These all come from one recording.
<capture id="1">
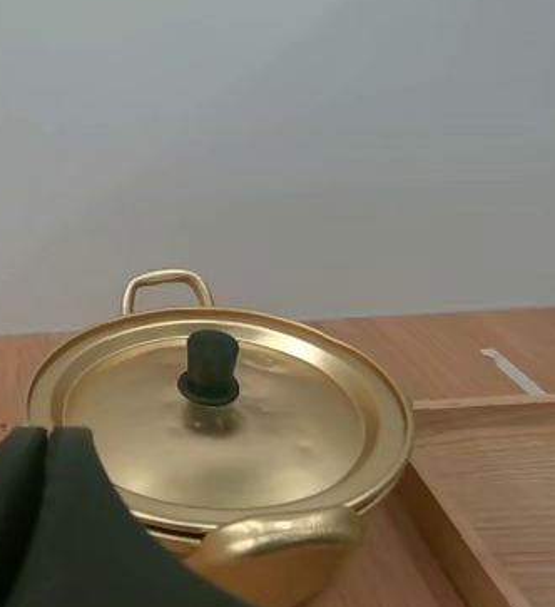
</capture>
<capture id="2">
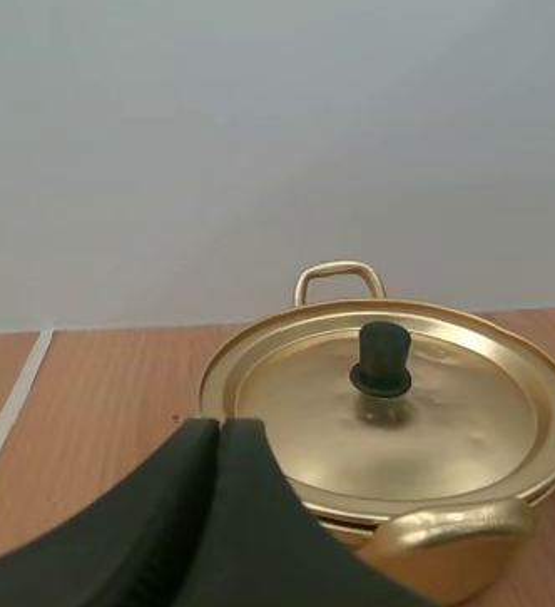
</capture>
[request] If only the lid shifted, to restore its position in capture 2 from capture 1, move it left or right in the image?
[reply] Right.
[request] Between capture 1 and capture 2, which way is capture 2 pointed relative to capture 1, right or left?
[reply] Left.
